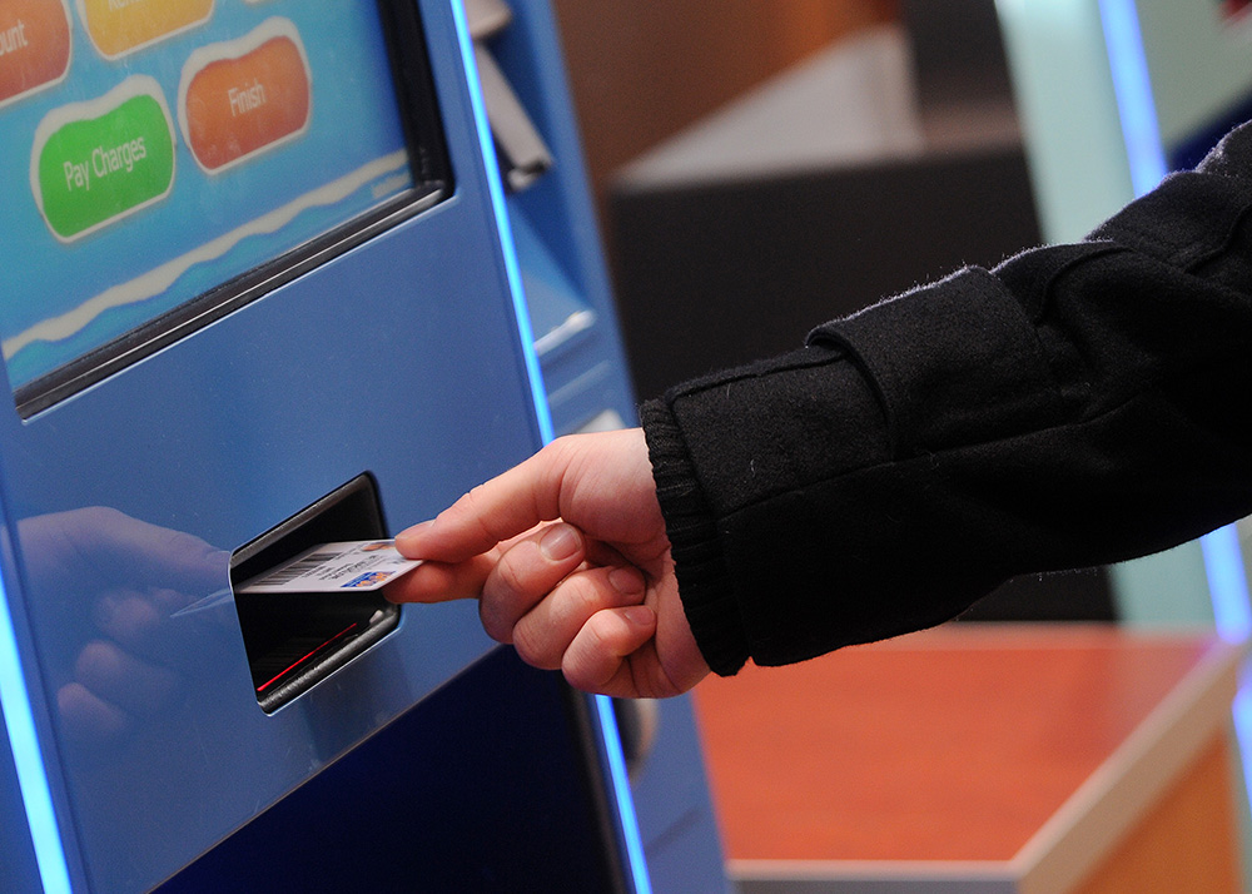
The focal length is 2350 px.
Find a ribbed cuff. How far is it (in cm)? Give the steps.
Pixel: (694, 546)
Opposite edges: (651, 401), (731, 674)
Span in the image = sqrt((731 - 651)^2 + (674 - 401)^2) = 284 px
True span: about 11.5 cm
Distance = focal length * true span / span in the image = 2350 * 11.5 / 284 = 95.2 cm
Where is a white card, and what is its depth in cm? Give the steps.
Pixel: (334, 569)
Opposite edges: (236, 587), (420, 560)
Span in the image = sqrt((420 - 236)^2 + (587 - 560)^2) = 186 px
True span: about 7.1 cm
Distance = focal length * true span / span in the image = 2350 * 7.1 / 186 = 89.7 cm
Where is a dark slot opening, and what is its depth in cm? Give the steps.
Pixel: (311, 617)
Opposite edges: (271, 710), (361, 475)
Span in the image = sqrt((361 - 271)^2 + (710 - 475)^2) = 252 px
True span: about 9.9 cm
Distance = focal length * true span / span in the image = 2350 * 9.9 / 252 = 92.3 cm
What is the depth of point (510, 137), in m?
1.161
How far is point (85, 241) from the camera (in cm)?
84.2
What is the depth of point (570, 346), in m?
1.160
